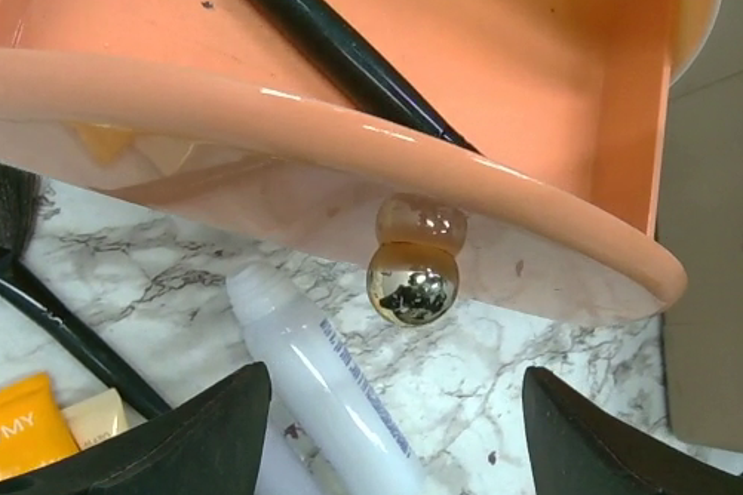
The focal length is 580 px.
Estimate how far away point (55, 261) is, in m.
0.274
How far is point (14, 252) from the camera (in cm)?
25.9
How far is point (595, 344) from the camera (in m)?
0.485
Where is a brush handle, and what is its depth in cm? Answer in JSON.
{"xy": [343, 54], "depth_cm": 15.4}
